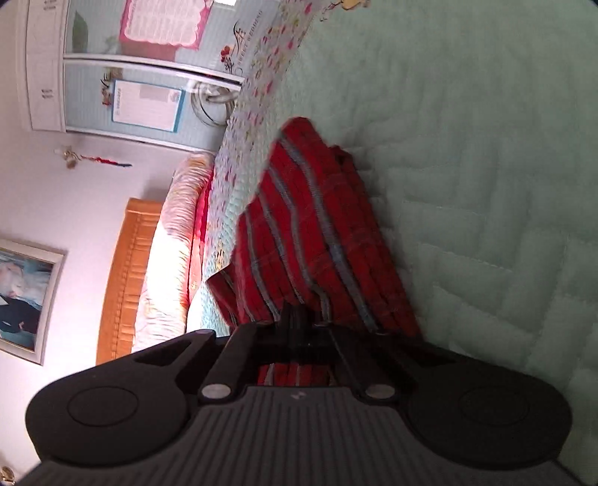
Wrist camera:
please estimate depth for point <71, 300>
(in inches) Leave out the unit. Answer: 48.1
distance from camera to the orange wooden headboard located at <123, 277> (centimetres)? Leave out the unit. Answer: 133.8
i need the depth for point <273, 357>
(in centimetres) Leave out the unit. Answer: 9.4
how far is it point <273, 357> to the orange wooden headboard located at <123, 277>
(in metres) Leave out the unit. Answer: 1.602
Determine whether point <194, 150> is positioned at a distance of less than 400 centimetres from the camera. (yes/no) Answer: Yes
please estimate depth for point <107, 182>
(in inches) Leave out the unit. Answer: 66.9
